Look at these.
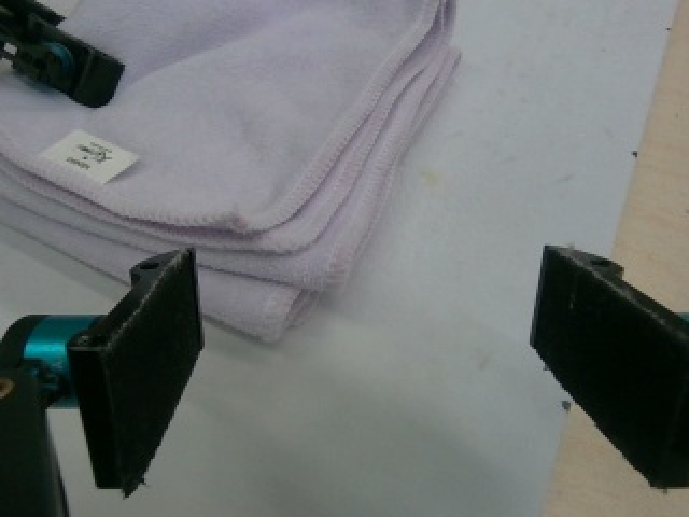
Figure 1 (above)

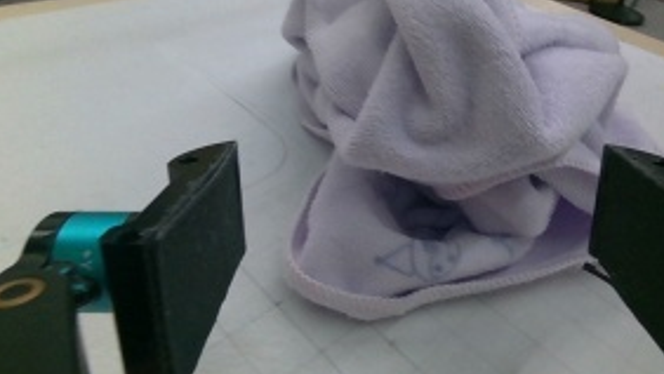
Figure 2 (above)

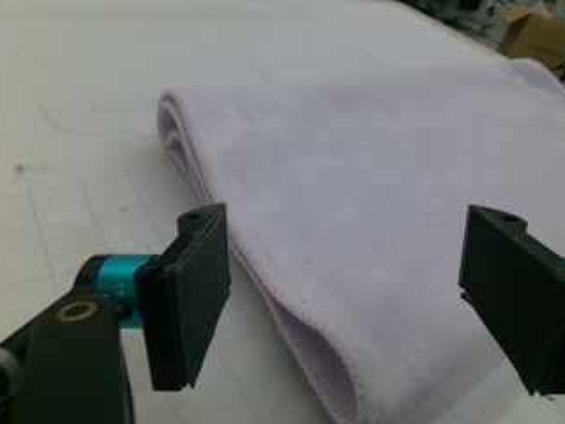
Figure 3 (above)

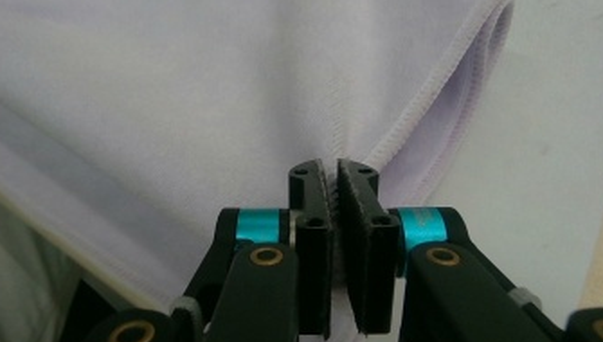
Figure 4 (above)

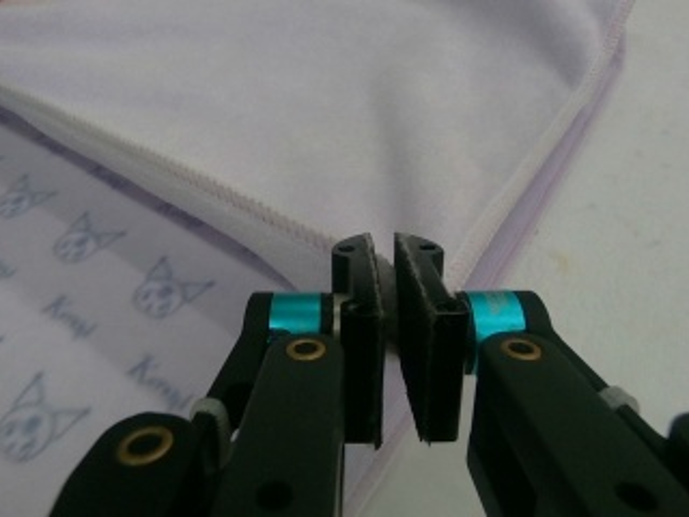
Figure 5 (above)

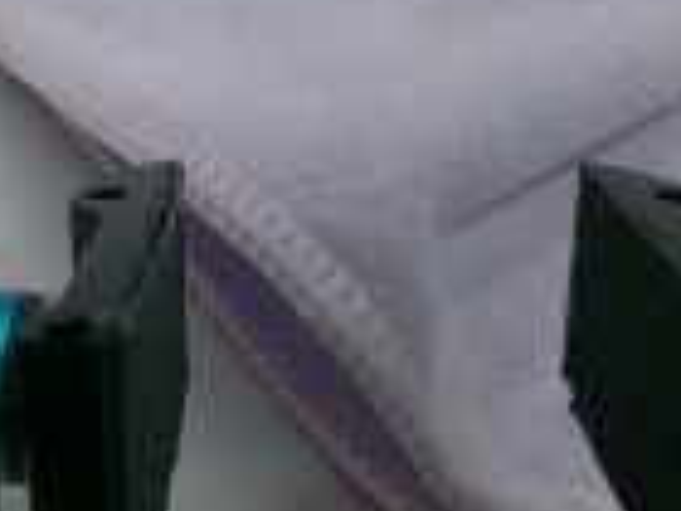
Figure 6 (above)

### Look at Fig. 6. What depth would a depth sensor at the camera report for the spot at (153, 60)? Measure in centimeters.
about 14.7 centimeters

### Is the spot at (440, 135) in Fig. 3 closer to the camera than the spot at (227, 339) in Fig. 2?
nope

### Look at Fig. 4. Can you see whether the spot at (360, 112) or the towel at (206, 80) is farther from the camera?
the towel at (206, 80)

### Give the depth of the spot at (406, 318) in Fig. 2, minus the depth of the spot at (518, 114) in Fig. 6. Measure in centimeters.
3.2 centimeters

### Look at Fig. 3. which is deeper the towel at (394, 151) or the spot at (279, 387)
the towel at (394, 151)

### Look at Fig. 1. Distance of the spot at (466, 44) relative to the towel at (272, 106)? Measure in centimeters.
about 14.3 centimeters

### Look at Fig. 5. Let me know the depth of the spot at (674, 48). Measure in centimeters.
about 25.7 centimeters

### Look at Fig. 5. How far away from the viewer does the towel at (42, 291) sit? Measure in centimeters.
about 18.7 centimeters

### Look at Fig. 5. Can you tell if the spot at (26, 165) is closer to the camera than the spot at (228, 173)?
nope

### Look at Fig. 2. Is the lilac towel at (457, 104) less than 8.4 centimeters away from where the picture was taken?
nope

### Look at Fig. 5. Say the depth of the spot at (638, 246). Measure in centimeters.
about 17.8 centimeters

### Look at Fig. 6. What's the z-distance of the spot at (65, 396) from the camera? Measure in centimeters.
about 7.2 centimeters

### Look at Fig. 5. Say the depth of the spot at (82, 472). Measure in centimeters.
about 5.0 centimeters

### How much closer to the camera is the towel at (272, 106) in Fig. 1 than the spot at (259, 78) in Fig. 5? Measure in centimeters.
4.8 centimeters

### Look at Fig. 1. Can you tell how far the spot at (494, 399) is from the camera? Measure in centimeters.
about 13.8 centimeters

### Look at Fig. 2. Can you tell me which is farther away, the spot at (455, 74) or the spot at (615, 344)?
the spot at (615, 344)

